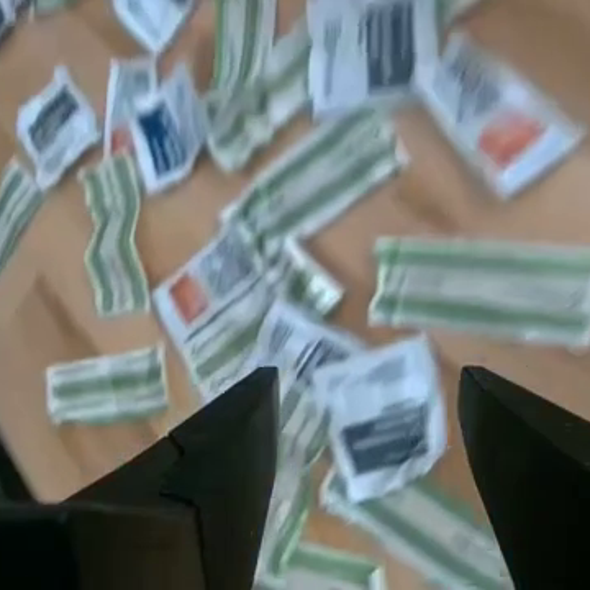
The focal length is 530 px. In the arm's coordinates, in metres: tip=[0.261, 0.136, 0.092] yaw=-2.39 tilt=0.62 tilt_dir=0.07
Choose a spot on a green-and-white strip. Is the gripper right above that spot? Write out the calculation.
Green-and-white strip: at (485, 290)
Where the gripper would land: (487, 347)
Offset right in the image ≈ -0.001 m
Offset up in the image ≈ 0.021 m
Image right, in the arm's axes = (cos(yaw), sin(yaw)) = (cos(-2.39), sin(-2.39)) = (-0.731, -0.683)
Image up, in the arm's axes = (-sin(yaw), cos(yaw)) = (0.683, -0.731)
Move = offset right * image right + offset up * image up = -0.001 * (-0.731, -0.683) + 0.021 * (0.683, -0.731) = (0.015, -0.015) m
Target = tip + move = (0.261, 0.136) + (0.015, -0.015) = (0.276, 0.121) m
Length of the move = sqrt(0.015^2 + (-0.015)^2) = 0.021 m
Lined up (within 0.02 m)? 0.021 >= 0.02, so no
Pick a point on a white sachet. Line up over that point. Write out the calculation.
White sachet: at (377, 415)
Where the gripper would land: (487, 347)
Offset right in the image ≈ -0.042 m
Offset up in the image ≈ -0.029 m
Image right, in the arm's axes = (cos(yaw), sin(yaw)) = (cos(-2.39), sin(-2.39)) = (-0.731, -0.683)
Image up, in the arm's axes = (-sin(yaw), cos(yaw)) = (0.683, -0.731)
Move = offset right * image right + offset up * image up = -0.042 * (-0.731, -0.683) + (-0.029) * (0.683, -0.731) = (0.011, 0.050) m
Target = tip + move = (0.261, 0.136) + (0.011, 0.050) = (0.272, 0.186) m
Length of the move = sqrt(0.011^2 + 0.050^2) = 0.051 m
Lined up already (within 0.02 m)? 0.051 >= 0.02, so no
